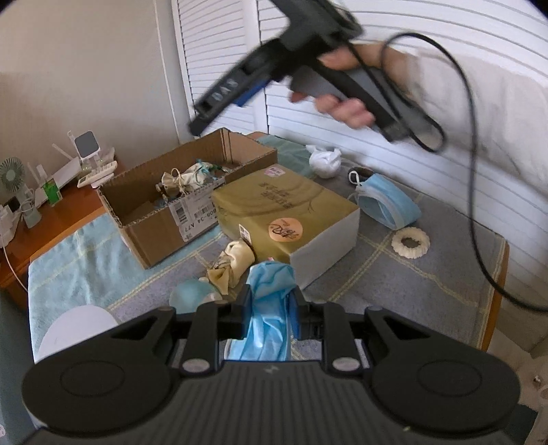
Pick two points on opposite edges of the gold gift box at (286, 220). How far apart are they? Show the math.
Physical span: about 14.9 cm
Edges: (228, 183), (343, 256)
Span in the image = sqrt((343 - 228)^2 + (256 - 183)^2) = 136 px
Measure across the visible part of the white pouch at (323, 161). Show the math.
Physical span: about 5.1 cm
Edges: (308, 160), (341, 164)
Span in the image = sqrt((341 - 308)^2 + (164 - 160)^2) = 33 px
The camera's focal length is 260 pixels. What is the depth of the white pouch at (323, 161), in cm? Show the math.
Depth = focal length * physical span / span in the image = 260 * 5.1 / 33 = 40.2 cm
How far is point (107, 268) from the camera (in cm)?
28.2
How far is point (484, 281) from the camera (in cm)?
21.4
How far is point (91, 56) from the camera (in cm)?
54.5
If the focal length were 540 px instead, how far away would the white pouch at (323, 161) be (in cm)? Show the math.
Depth = focal length * physical span / span in the image = 540 * 5.1 / 33 = 83.5 cm
